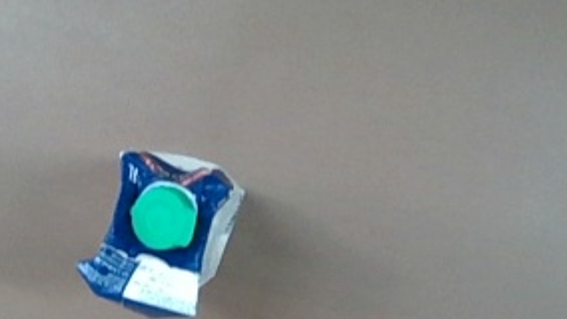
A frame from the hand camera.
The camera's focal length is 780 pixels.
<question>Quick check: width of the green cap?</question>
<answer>33 mm</answer>
